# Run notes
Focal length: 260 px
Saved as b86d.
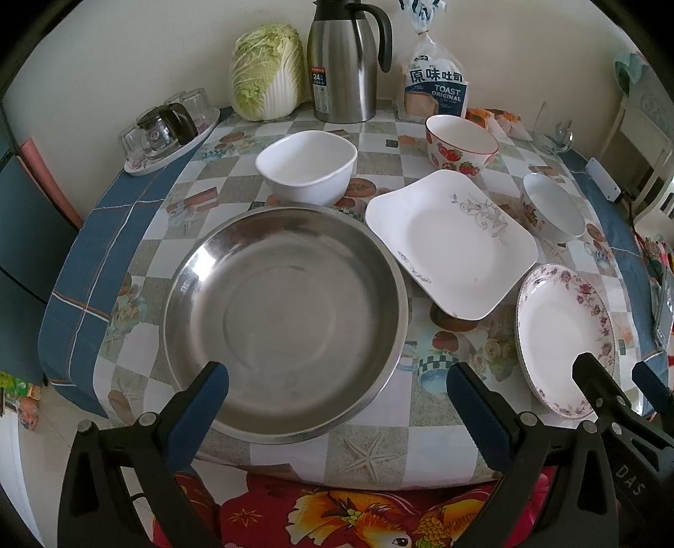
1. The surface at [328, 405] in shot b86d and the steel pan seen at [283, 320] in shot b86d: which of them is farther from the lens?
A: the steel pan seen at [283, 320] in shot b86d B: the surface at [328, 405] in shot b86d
A: the steel pan seen at [283, 320] in shot b86d
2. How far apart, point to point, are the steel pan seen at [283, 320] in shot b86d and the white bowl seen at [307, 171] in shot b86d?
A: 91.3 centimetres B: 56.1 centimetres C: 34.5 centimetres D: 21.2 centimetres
D: 21.2 centimetres
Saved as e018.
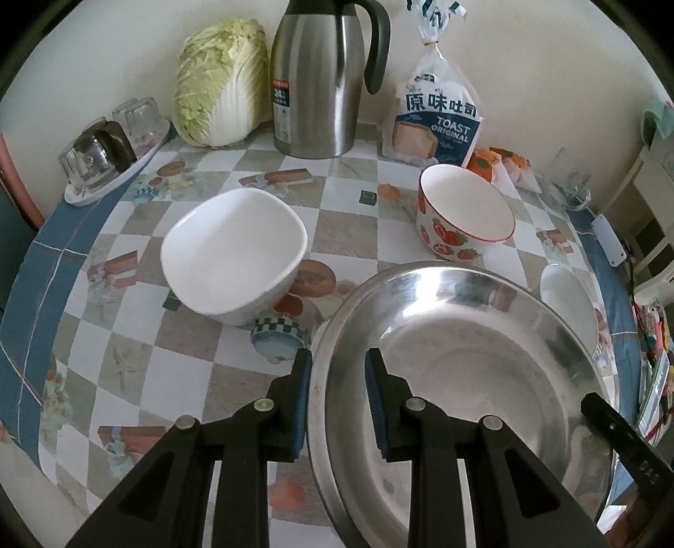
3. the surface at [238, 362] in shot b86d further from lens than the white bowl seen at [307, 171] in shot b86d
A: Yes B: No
B: No
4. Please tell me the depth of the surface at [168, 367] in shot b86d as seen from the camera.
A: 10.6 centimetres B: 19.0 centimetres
B: 19.0 centimetres
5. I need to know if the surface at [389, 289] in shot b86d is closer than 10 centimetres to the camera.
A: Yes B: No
B: No
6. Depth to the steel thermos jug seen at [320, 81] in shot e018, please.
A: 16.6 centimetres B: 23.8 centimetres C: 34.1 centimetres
B: 23.8 centimetres
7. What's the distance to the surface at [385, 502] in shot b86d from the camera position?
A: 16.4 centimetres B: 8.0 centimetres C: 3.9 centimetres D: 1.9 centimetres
A: 16.4 centimetres
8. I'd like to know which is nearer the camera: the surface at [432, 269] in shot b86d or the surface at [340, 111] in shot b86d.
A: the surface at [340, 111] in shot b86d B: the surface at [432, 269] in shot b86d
B: the surface at [432, 269] in shot b86d
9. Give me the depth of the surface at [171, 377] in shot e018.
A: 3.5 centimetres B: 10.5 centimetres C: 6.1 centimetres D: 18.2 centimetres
D: 18.2 centimetres
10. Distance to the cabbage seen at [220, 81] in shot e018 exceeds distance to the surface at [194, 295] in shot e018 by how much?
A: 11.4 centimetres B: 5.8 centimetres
B: 5.8 centimetres
